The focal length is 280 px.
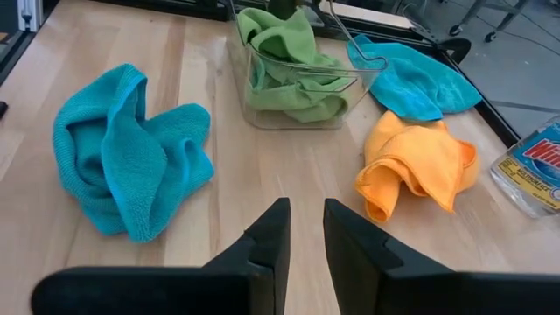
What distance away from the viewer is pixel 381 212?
0.307m

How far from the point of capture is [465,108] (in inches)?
20.13

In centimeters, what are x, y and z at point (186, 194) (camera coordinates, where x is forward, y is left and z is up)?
(27.0, 8.9, -3.4)

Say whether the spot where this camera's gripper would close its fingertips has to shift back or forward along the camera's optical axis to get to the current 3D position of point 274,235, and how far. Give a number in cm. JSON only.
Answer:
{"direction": "back", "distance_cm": 3.7}

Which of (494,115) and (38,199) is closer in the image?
(38,199)

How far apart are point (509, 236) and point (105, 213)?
45.5cm

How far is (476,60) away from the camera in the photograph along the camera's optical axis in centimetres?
275.7

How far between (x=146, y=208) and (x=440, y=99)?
1.599ft

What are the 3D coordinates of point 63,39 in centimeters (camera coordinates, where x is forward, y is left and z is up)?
(37.7, 29.2, 16.0)

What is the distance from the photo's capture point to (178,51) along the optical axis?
0.422 meters

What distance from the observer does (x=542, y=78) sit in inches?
113.04

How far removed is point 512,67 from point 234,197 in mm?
3654

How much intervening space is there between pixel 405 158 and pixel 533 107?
2.972m

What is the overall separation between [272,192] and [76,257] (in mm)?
181

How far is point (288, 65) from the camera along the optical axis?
30.9 cm

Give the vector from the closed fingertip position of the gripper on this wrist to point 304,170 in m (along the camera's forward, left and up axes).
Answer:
(0.229, -0.018, 0.005)

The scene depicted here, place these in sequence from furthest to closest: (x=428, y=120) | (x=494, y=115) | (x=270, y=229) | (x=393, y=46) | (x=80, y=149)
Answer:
(x=393, y=46) > (x=494, y=115) > (x=428, y=120) > (x=80, y=149) > (x=270, y=229)

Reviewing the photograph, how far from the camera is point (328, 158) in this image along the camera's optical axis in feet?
1.183

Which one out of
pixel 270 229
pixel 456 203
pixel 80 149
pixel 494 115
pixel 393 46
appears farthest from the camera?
pixel 393 46

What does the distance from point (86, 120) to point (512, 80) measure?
11.415ft

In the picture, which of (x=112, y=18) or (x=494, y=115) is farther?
(x=494, y=115)

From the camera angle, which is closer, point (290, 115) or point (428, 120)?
point (290, 115)

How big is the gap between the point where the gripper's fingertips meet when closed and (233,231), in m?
0.178

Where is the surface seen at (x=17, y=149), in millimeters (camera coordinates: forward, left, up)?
(268, 250, 9)

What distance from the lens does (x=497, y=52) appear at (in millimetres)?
3046

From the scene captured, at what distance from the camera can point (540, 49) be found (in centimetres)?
343.9

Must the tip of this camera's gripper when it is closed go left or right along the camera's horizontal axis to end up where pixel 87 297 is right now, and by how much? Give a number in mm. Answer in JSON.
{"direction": "left", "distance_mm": 35}
